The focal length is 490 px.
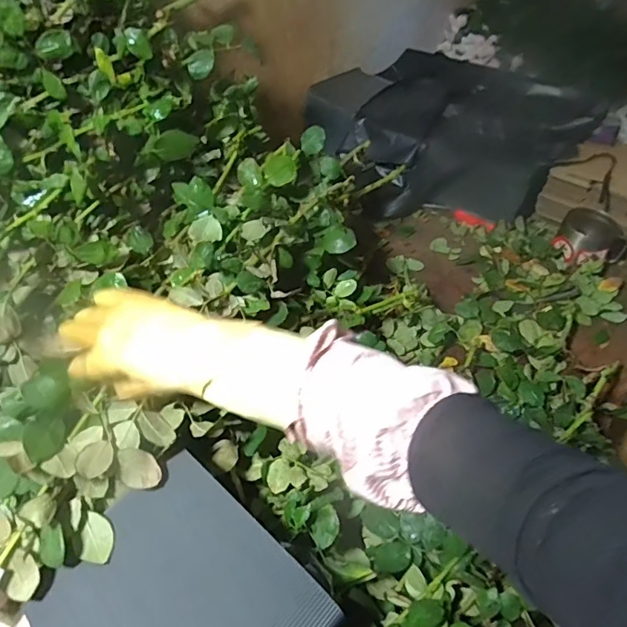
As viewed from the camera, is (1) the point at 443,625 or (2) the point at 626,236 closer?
(1) the point at 443,625

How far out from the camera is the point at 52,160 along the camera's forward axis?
1.998ft

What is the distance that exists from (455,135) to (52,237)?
853mm

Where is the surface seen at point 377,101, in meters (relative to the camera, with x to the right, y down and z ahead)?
(0.154, -0.516, 1.179)

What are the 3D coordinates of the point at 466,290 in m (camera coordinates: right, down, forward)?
(0.306, -0.047, 0.968)

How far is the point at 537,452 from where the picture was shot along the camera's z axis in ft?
0.98

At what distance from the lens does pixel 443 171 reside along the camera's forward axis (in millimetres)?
1114

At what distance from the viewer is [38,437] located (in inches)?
19.43

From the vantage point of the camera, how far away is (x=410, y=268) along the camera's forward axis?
1019mm

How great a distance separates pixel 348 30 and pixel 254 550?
127.7 cm

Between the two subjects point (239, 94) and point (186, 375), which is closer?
point (186, 375)

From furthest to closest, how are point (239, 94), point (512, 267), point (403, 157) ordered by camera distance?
1. point (403, 157)
2. point (512, 267)
3. point (239, 94)

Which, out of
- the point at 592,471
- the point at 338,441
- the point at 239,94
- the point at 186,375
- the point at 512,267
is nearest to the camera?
the point at 592,471

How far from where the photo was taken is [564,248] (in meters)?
0.97

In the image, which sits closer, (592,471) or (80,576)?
(592,471)

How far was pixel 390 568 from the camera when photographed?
594 mm

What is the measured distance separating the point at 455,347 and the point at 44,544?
0.64 meters

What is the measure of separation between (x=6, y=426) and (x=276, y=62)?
92.7 cm

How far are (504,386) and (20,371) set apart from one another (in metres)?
0.71

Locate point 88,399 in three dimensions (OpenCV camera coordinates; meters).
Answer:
(-0.256, 0.098, 0.552)

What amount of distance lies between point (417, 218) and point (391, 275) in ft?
0.74

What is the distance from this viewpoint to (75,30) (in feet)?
2.07

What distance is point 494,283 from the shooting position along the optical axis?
3.173 feet
